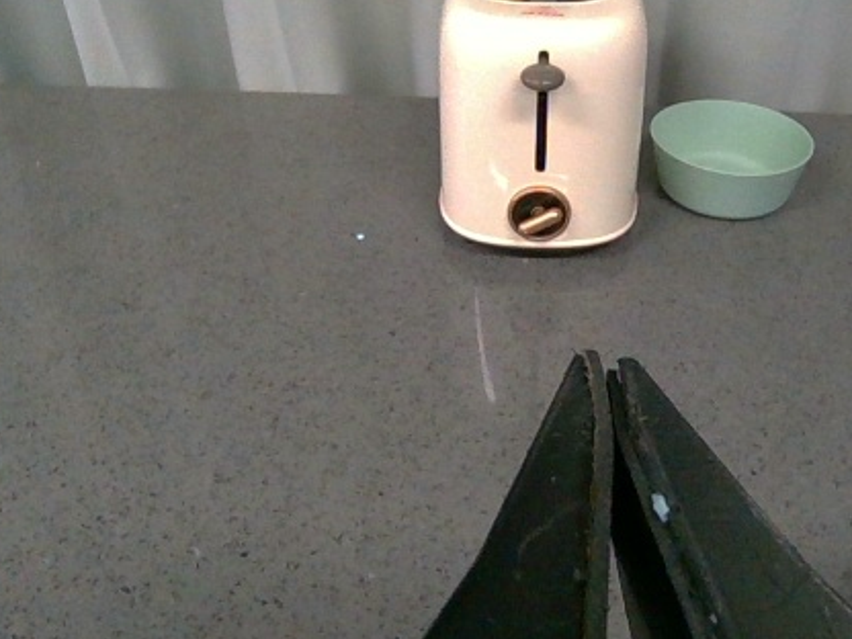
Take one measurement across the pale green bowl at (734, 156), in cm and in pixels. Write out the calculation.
Physical span ≈ 10.6 cm
Edges: (653, 153), (806, 167)
Span in the image = √((806 − 653)² + (167 − 153)²) = 154 px
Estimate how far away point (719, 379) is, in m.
0.452
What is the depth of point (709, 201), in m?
0.582
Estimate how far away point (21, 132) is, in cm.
70.5
